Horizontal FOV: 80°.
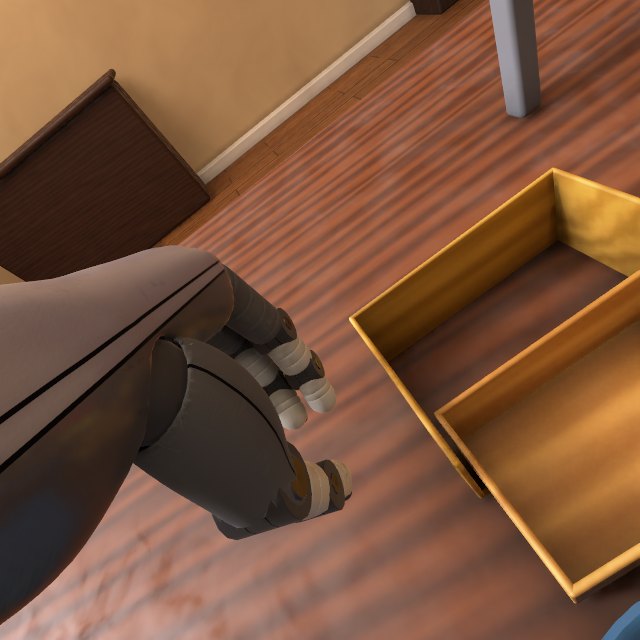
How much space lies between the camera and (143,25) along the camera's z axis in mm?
2347

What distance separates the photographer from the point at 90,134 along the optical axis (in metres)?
2.223

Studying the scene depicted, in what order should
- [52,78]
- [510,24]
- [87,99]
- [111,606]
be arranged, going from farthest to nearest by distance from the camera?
[52,78] > [87,99] > [510,24] > [111,606]

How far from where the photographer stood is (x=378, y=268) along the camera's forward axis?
310mm

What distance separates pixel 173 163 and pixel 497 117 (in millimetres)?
2547

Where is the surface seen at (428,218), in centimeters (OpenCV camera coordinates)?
(9.0, -8.5, 31.4)

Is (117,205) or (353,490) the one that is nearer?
(353,490)

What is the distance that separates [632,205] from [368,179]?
25.6 cm

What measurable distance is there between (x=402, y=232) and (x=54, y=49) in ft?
9.833

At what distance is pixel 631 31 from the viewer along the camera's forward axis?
32.2 centimetres

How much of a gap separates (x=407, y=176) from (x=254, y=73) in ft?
9.548

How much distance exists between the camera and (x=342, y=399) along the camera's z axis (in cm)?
25.4

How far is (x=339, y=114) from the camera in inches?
96.95

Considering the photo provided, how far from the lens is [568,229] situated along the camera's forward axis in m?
0.225

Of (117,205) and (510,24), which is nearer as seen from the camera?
(510,24)

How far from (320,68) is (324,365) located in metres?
3.206

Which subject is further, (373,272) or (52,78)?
(52,78)

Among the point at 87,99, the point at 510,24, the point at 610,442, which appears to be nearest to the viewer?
the point at 610,442

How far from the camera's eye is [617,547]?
0.475 ft

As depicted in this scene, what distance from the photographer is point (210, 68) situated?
2597 mm

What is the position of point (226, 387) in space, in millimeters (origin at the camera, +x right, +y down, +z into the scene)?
(-20, 14, 79)

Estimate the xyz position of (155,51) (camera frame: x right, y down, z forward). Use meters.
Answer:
(-1.065, -1.738, 2.440)

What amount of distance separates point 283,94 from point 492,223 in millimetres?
3138
